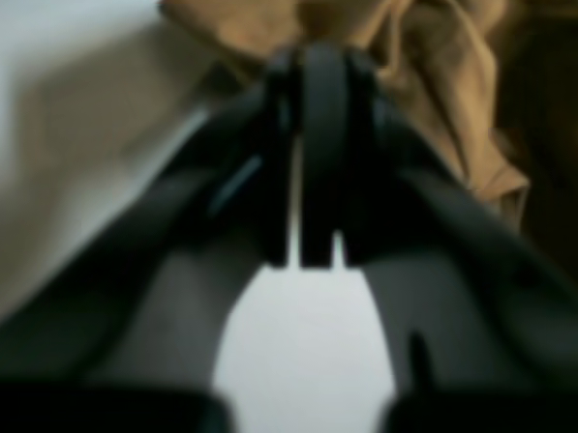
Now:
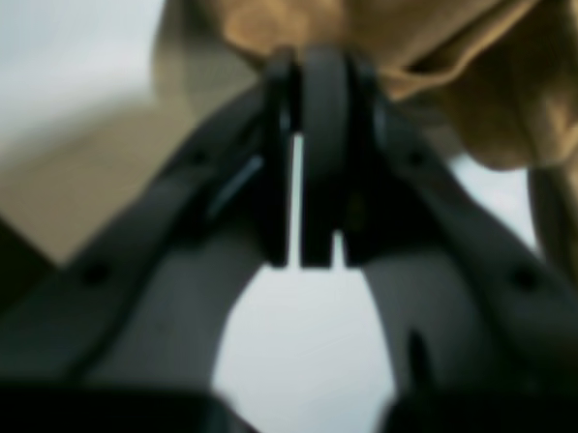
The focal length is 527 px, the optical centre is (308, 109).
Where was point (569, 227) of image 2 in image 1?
hidden
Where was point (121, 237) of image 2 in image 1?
on the gripper
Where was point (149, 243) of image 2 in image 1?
on the gripper
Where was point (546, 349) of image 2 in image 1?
on the gripper
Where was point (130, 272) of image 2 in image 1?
on the gripper
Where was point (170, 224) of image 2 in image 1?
on the gripper
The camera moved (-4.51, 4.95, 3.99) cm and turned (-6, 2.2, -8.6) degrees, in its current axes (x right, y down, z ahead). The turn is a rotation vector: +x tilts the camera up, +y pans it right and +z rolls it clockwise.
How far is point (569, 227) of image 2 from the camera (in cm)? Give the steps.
Match in image 1: hidden, so can't triangulate
Depth ≈ 20.2 cm
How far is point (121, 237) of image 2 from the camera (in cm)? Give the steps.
Match in image 1: it moves with the camera, so can't triangulate
Depth ≈ 6.9 cm
